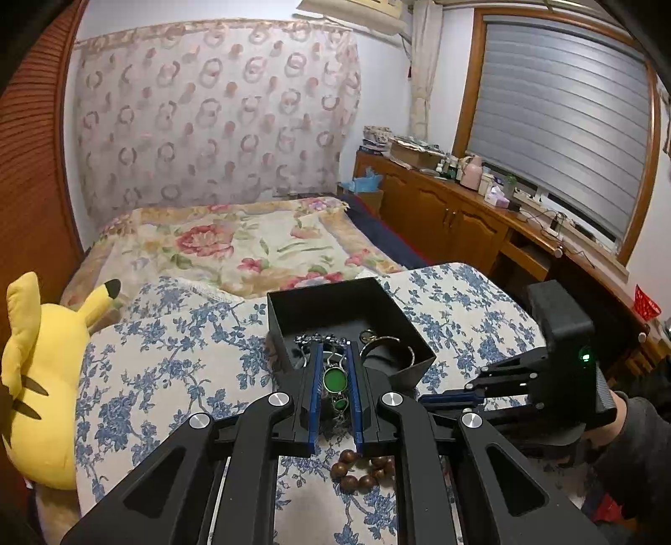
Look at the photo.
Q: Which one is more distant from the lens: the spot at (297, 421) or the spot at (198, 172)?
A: The spot at (198, 172)
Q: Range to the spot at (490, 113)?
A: Approximately 1.35m
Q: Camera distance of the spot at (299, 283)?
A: Approximately 0.79m
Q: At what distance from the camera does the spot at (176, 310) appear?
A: Approximately 0.52m
